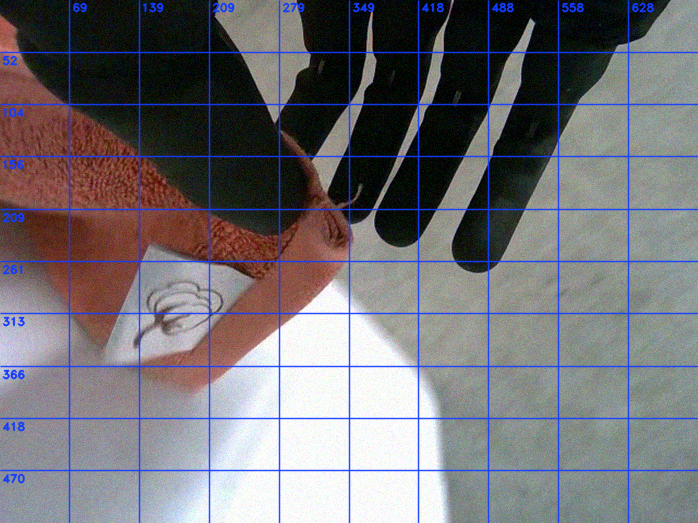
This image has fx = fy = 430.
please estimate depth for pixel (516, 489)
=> around 61.0 centimetres
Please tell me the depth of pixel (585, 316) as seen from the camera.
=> around 53.5 centimetres
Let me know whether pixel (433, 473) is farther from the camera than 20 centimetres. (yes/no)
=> yes
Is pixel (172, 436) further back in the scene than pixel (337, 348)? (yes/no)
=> no
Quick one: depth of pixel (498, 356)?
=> around 56.6 centimetres
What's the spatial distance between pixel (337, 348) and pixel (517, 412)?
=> around 30.5 centimetres
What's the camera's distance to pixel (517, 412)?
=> around 58.1 centimetres
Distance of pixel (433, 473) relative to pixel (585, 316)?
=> around 28.2 centimetres
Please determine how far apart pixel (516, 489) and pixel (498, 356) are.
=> around 21.1 centimetres
